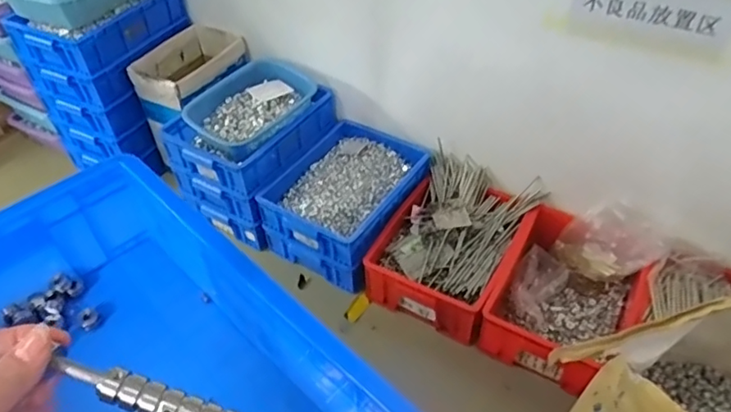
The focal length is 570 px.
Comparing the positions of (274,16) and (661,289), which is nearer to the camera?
(661,289)

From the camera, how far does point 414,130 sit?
6.465ft

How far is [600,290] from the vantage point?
144.5 centimetres

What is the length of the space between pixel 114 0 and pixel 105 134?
1.268ft

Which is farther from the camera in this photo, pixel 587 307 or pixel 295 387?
pixel 587 307

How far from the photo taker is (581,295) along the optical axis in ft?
4.766

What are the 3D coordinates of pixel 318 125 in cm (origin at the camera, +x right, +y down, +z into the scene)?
(-14.0, -23.8, 168.3)

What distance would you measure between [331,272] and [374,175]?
303 millimetres

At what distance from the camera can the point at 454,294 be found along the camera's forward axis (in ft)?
4.397

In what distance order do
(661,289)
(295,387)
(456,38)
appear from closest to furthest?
(295,387) → (661,289) → (456,38)

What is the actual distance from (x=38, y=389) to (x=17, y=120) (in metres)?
2.046

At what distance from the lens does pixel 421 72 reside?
1779mm

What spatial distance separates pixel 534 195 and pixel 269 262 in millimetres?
756

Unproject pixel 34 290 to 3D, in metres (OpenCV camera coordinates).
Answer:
(-0.315, 0.080, 0.539)

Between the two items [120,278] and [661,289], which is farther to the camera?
[661,289]

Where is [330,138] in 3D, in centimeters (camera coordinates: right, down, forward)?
(-10.7, -20.8, 174.3)

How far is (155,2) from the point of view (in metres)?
1.734

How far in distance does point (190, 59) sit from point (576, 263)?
1.336 metres

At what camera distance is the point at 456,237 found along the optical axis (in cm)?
146.6

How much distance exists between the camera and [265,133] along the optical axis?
155.6cm

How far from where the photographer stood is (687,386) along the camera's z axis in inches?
36.71

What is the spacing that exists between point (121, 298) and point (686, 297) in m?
1.202

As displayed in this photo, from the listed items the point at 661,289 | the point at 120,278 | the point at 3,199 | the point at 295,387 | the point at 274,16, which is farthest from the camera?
the point at 3,199
